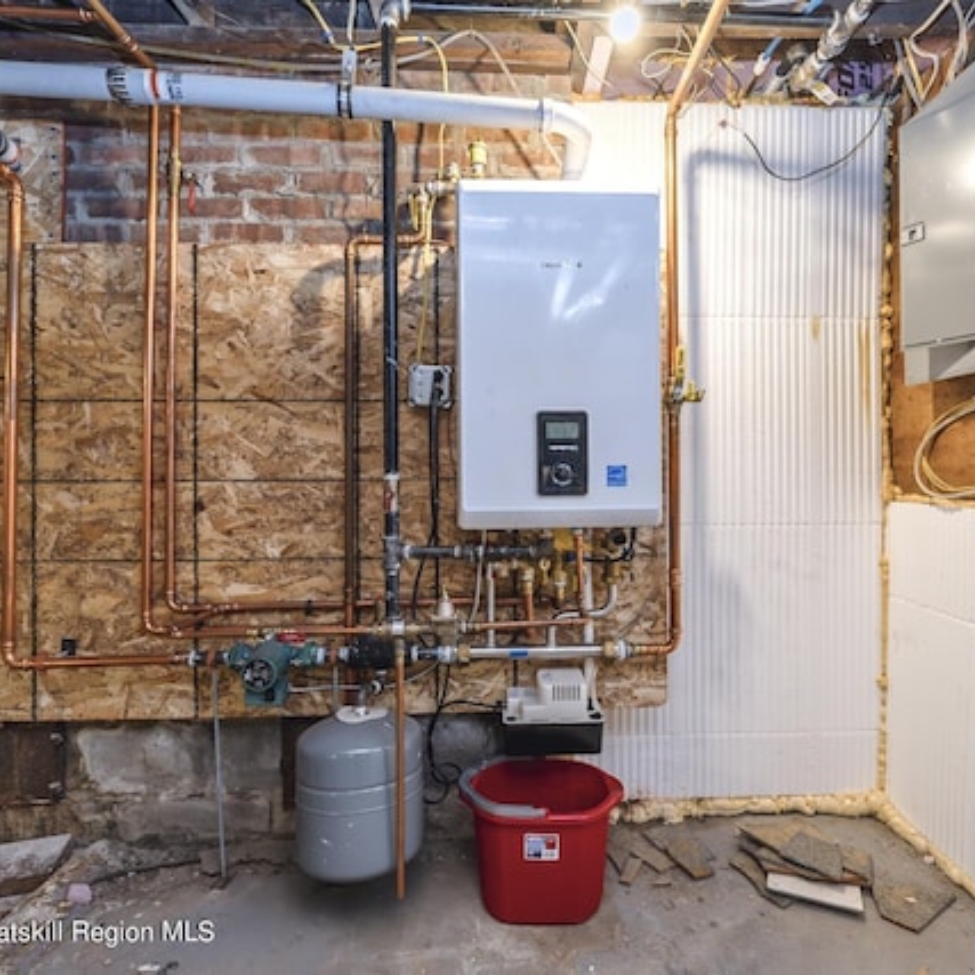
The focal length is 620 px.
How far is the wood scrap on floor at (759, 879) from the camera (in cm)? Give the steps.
Edges: (732, 853), (787, 908)
Physical size ≈ 19.5 cm
Size in the image = √((787 − 732)² + (908 − 853)²) = 78 px
Depth = focal length × physical size ÷ size in the image = 620 × 19.5 ÷ 78 = 155.0 cm
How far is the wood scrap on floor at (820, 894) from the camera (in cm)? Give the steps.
Edges: (766, 878), (864, 902)
Physical size ≈ 24.5 cm
Size in the image = √((864 − 766)² + (902 − 878)²) = 101 px
Depth = focal length × physical size ÷ size in the image = 620 × 24.5 ÷ 101 = 150.4 cm
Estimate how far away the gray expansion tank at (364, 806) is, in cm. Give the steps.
Edges: (358, 707), (358, 882)
Physical size ≈ 38.6 cm
Size in the image = 882 − 707 = 175 px
Depth = focal length × physical size ÷ size in the image = 620 × 38.6 ÷ 175 = 136.8 cm
